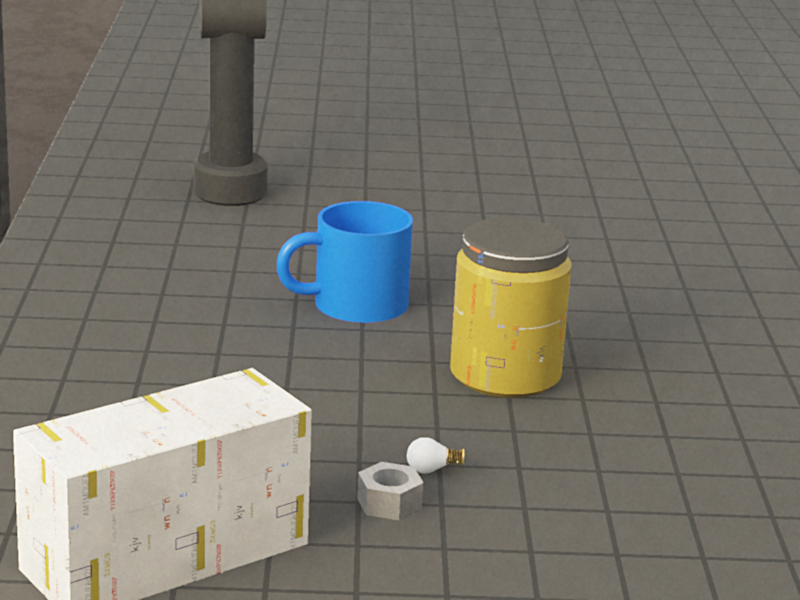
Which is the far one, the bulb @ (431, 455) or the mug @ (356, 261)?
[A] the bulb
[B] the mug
[B]
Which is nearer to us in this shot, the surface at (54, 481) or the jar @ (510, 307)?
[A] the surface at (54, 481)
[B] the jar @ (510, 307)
[A]
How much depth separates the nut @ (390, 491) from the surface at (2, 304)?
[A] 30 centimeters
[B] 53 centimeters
[A]
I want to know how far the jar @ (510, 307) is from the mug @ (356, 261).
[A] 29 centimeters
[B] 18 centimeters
[B]
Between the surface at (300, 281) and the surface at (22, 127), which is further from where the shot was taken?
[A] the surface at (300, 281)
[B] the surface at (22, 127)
[B]
